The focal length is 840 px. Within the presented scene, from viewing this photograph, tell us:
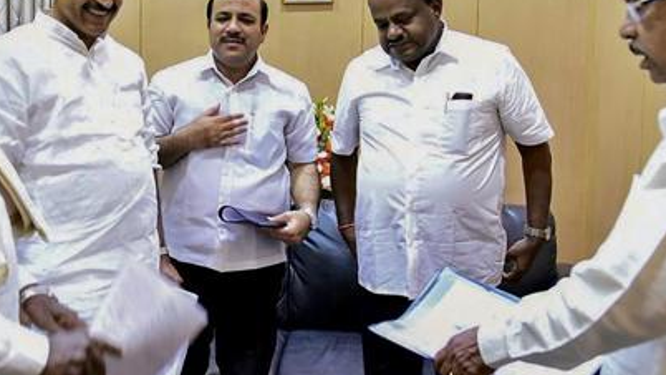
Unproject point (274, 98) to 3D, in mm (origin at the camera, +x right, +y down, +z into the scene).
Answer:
(-187, -282, 2648)

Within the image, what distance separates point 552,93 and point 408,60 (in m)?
1.93

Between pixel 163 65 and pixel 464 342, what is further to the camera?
pixel 163 65

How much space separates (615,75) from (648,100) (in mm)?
448

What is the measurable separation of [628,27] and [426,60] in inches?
44.6

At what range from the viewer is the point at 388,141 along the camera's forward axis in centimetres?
242

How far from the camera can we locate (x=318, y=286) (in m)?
3.40

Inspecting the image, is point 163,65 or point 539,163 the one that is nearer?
point 539,163

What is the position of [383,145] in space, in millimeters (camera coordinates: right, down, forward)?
(146, -123, 2433)

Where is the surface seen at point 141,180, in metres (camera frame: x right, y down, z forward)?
(-0.47, -0.02, 2.03)

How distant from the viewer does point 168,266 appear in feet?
8.25

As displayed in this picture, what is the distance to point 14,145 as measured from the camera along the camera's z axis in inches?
72.4

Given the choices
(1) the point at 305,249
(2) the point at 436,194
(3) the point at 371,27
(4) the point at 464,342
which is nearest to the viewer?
(4) the point at 464,342

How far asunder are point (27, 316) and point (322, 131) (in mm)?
2296

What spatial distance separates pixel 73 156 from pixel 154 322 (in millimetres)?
771

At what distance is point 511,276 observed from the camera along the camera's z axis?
2619 mm

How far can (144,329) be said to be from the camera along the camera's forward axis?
4.07ft

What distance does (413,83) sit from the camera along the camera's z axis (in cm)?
242

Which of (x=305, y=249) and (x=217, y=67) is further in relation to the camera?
(x=305, y=249)

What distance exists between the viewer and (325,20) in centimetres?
416

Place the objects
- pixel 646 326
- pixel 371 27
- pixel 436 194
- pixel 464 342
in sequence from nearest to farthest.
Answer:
pixel 646 326
pixel 464 342
pixel 436 194
pixel 371 27

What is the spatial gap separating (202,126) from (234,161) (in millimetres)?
144

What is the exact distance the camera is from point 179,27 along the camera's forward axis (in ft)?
13.7
